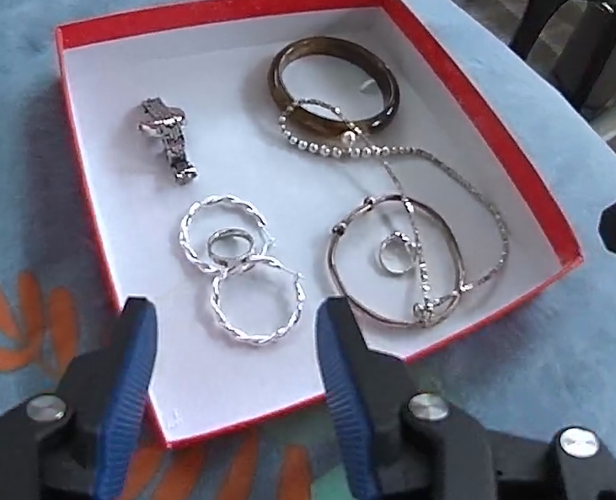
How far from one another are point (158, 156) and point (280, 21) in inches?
4.46

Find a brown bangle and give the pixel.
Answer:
(333, 83)

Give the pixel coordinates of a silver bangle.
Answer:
(397, 273)

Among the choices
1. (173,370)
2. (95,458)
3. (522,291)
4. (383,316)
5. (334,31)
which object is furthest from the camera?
(334,31)

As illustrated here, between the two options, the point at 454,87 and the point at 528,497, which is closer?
the point at 528,497

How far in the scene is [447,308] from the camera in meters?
0.24

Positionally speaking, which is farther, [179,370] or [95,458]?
[179,370]

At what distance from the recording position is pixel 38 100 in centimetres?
23.5

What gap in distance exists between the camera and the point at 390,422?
80 mm

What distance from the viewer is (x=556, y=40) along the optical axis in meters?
1.40

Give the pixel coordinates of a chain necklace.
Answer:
(496, 220)

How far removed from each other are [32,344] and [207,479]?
0.278 ft

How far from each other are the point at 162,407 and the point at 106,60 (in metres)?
0.18

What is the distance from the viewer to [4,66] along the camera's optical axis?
0.24m

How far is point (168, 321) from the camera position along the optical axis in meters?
0.21

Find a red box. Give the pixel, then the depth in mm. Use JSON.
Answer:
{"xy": [497, 145], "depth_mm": 260}

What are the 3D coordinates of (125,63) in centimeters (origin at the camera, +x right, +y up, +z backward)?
(-9.9, 10.1, -25.6)

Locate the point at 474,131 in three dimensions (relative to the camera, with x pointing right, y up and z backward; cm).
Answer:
(9.3, 6.3, -27.2)

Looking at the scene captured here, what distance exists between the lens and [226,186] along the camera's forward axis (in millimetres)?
243

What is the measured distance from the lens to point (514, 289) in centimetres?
25.4

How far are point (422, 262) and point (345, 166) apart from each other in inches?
2.52
